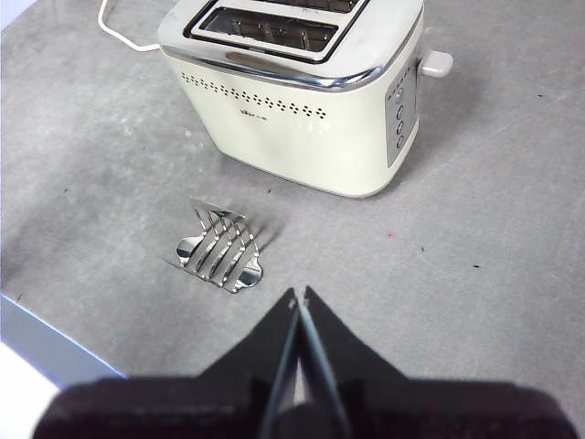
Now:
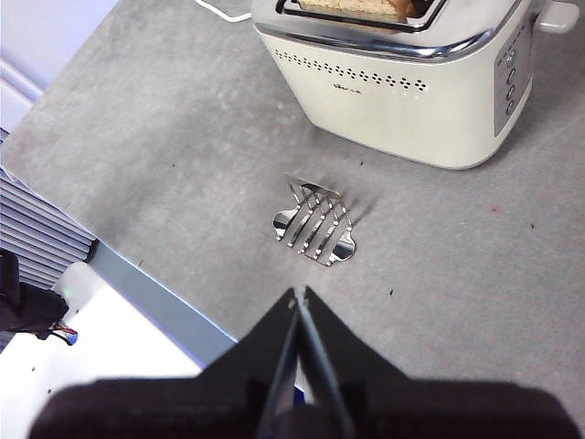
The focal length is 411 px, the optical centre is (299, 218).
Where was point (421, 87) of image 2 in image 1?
[322, 115]
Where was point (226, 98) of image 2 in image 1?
[129, 123]
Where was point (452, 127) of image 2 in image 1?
[351, 156]
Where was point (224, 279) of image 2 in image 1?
[118, 312]
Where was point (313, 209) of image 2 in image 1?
[220, 236]
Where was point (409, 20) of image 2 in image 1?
[309, 53]
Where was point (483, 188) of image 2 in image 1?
[379, 215]
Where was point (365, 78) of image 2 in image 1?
[270, 104]
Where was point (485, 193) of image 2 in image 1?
[382, 220]
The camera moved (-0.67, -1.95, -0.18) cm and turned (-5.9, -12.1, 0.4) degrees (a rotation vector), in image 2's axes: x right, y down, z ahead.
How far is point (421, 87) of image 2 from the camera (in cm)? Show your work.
Same point in image 1: (322, 115)
Lens distortion: small
Without the rotation = (322, 115) rotated by (5.9, 12.1, -0.4) degrees = (413, 63)
Shift in y = 63 - 87 = -24 px
Pixels from centre = 63 - 218 = -155 px
Depth = (focal length * move down - pixels from centre * move ahead) / shift = (411 * (-1.95) - (-155) * (-0.18)) / (-24) = (-801.45 - 27.9) / (-24) = -829.35 / (-24) = 34.6 cm
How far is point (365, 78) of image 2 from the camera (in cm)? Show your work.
Same point in image 1: (270, 104)
Lens distortion: small
Without the rotation = (270, 104) rotated by (5.9, 12.1, -0.4) degrees = (357, 56)
Shift in y = 56 - 78 = -22 px
Pixels from centre = 56 - 218 = -162 px
Depth = (focal length * move down - pixels from centre * move ahead) / shift = (411 * (-1.95) - (-162) * (-0.18)) / (-22) = (-801.45 - 29.16) / (-22) = -830.61 / (-22) = 37.8 cm
